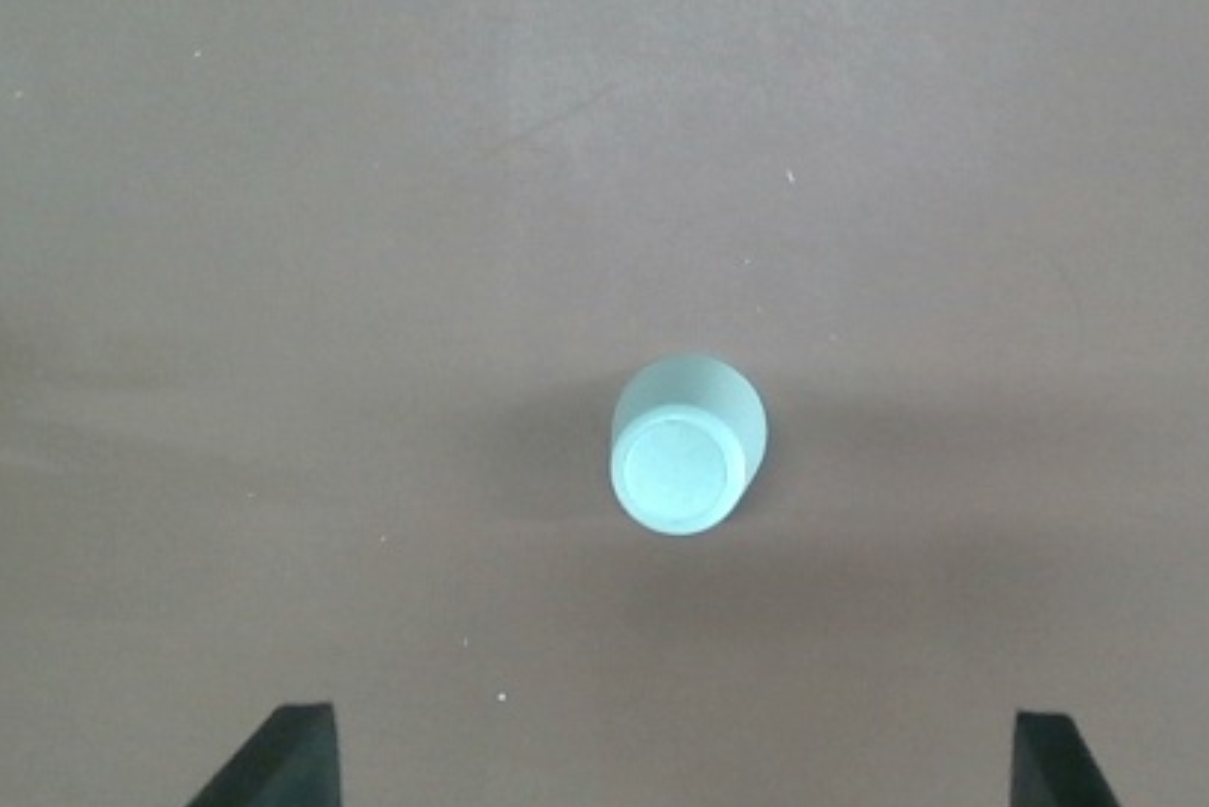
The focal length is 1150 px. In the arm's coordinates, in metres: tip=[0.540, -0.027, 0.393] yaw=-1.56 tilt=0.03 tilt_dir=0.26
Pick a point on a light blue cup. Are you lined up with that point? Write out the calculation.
Light blue cup: at (687, 421)
Going straight down, the gripper lands at: (740, 379)
Offset right in the picture ≈ -0.021 m
Offset up in the picture ≈ -0.008 m
Picture right, in the arm's axes = (cos(yaw), sin(yaw)) = (cos(-1.56), sin(-1.56)) = (0.011, -1.000)
Picture up, in the arm's axes = (-sin(yaw), cos(yaw)) = (1.000, 0.011)
Move = offset right × picture right + offset up × picture up = -0.021 × (0.011, -1.000) + (-0.008) × (1.000, 0.011) = (-0.008, 0.021) m
Target = tip + move = (0.540, -0.027) + (-0.008, 0.021) = (0.532, -0.006) m
Length of the move = √((-0.008)² + 0.021²) = 0.022 m
Lined up (within 0.02 m)? 0.022 ≥ 0.02, so no
